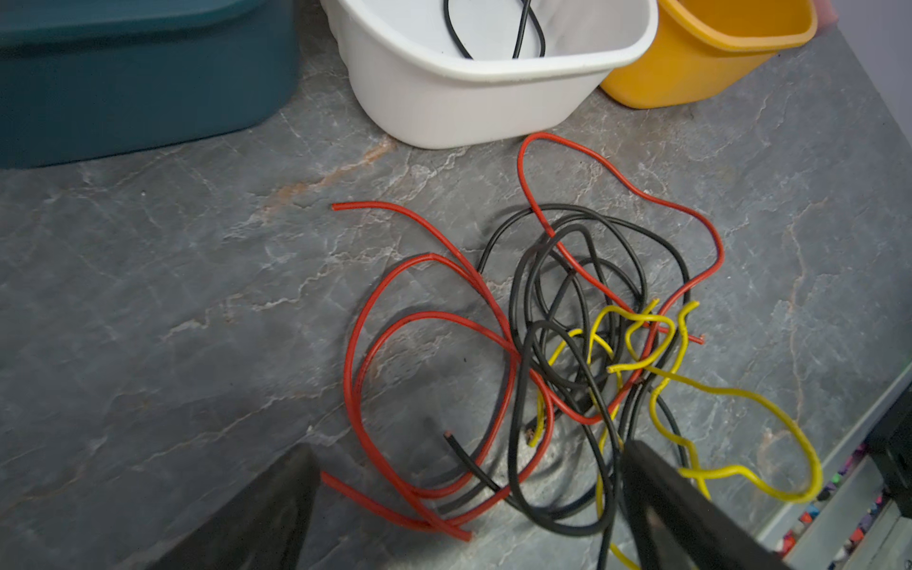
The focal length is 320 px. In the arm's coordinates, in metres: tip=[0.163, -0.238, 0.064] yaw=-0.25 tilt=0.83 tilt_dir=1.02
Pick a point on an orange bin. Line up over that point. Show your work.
Orange bin: pixel (717, 38)
Going straight down, the gripper lands at: (422, 441)
Error right in the picture ≈ 0.141 m
Error up in the picture ≈ 0.188 m
Picture right, in the arm's axes = (cos(yaw), sin(yaw)) = (cos(-0.25), sin(-0.25)) = (0.969, -0.247)
Picture up, in the arm's axes = (-sin(yaw), cos(yaw)) = (0.247, 0.969)
Move = error right · picture right + error up · picture up = 0.141 · (0.969, -0.247) + 0.188 · (0.247, 0.969) = (0.183, 0.147) m
Target = tip + move = (0.163, -0.238) + (0.183, 0.147) = (0.346, -0.091) m
Length of the move = √(0.183² + 0.147²) = 0.235 m
Lined up before the move (within 0.02 m)? 0.235 ≥ 0.02, so no
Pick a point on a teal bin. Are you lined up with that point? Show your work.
Teal bin: pixel (121, 76)
Going straight down, the gripper lands at: (422, 441)
Error right in the picture ≈ -0.108 m
Error up in the picture ≈ 0.108 m
Picture right, in the arm's axes = (cos(yaw), sin(yaw)) = (cos(-0.25), sin(-0.25)) = (0.969, -0.247)
Picture up, in the arm's axes = (-sin(yaw), cos(yaw)) = (0.247, 0.969)
Move = error right · picture right + error up · picture up = -0.108 · (0.969, -0.247) + 0.108 · (0.247, 0.969) = (-0.078, 0.131) m
Target = tip + move = (0.163, -0.238) + (-0.078, 0.131) = (0.085, -0.107) m
Length of the move = √((-0.078)² + 0.131²) = 0.152 m
Lined up (within 0.02 m)? 0.152 ≥ 0.02, so no
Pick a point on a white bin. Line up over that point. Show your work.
White bin: pixel (441, 99)
Going straight down, the gripper lands at: (422, 441)
Error right in the picture ≈ -0.006 m (measured in the arm's xy plane; from this camera angle, the point appears right of the landing spot)
Error up in the picture ≈ 0.128 m
Picture right, in the arm's axes = (cos(yaw), sin(yaw)) = (cos(-0.25), sin(-0.25)) = (0.969, -0.247)
Picture up, in the arm's axes = (-sin(yaw), cos(yaw)) = (0.247, 0.969)
Move = error right · picture right + error up · picture up = -0.006 · (0.969, -0.247) + 0.128 · (0.247, 0.969) = (0.026, 0.126) m
Target = tip + move = (0.163, -0.238) + (0.026, 0.126) = (0.189, -0.112) m
Length of the move = √(0.026² + 0.126²) = 0.129 m
Lined up before the move (within 0.02 m)? 0.129 ≥ 0.02, so no
